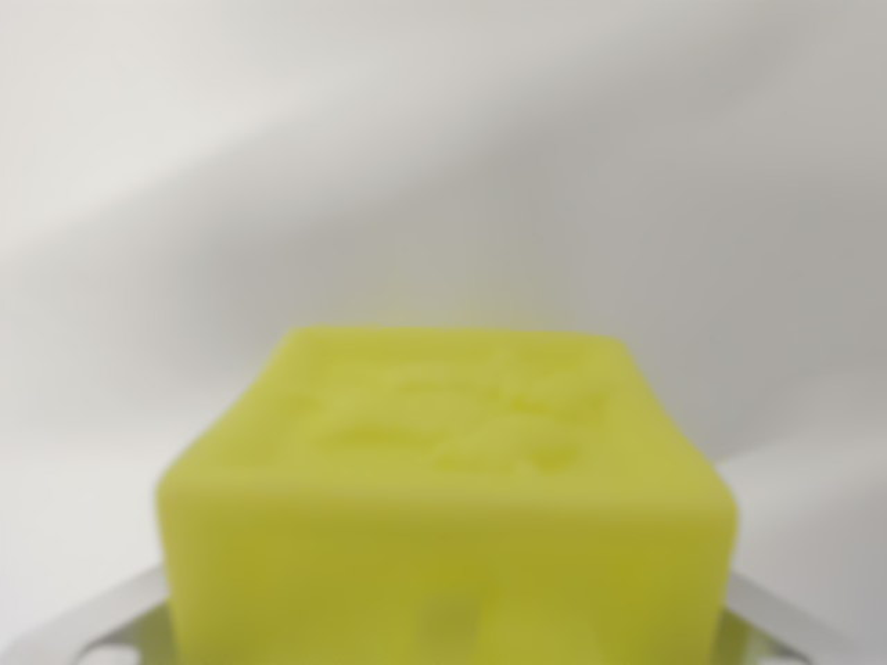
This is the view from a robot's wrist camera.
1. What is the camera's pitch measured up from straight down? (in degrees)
17°
